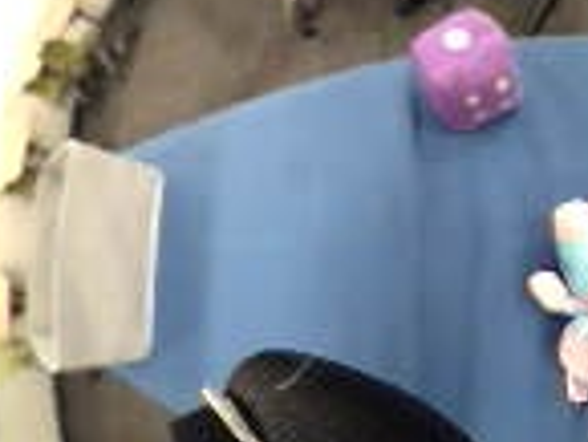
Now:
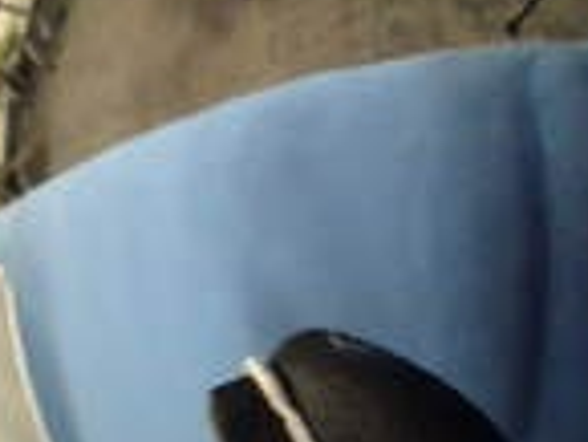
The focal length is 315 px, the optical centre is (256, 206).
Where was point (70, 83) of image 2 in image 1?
[140, 93]
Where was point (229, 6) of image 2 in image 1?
[292, 44]
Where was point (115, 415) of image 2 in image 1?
[240, 204]
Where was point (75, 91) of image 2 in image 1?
[144, 100]
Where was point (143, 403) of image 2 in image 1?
[265, 184]
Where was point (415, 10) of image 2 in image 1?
hidden
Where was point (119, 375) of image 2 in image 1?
[251, 176]
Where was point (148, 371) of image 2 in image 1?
[272, 165]
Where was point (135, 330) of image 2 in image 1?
[268, 149]
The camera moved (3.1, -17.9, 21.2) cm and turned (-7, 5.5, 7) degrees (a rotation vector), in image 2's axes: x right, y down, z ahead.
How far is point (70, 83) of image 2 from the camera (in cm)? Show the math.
Same point in image 1: (140, 93)
Lens distortion: too large to triangulate
Depth by eye ≈ 181.5 cm
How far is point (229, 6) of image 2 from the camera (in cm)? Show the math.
Same point in image 1: (292, 44)
Lens distortion: too large to triangulate
Depth by eye ≈ 108.9 cm
